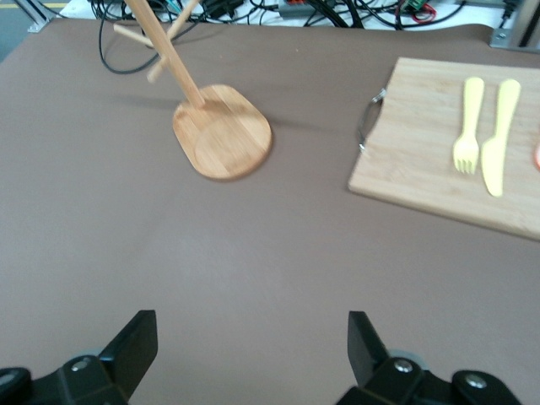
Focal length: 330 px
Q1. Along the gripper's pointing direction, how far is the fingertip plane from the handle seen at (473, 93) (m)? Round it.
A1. 0.28 m along the approach axis.

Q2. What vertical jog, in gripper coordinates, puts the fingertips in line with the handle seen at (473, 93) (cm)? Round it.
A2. For the arm to point straight at the handle seen at (473, 93), its up/down shift in the tool frame is 19 cm up.

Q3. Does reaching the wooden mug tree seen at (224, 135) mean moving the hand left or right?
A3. It's left for the wooden mug tree seen at (224, 135).

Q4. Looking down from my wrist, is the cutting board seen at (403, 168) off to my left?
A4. nope

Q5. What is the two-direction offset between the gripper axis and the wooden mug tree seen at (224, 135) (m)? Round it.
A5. The in-plane displacement from the gripper axis to the wooden mug tree seen at (224, 135) amounts to 0.07 m left and 0.14 m up.

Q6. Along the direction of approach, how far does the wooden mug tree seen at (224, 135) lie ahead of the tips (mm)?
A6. About 378 mm.

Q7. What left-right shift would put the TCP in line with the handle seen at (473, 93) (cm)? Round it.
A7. Roughly 28 cm right for the handle seen at (473, 93).

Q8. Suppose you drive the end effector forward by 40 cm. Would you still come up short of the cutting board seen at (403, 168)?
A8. nope

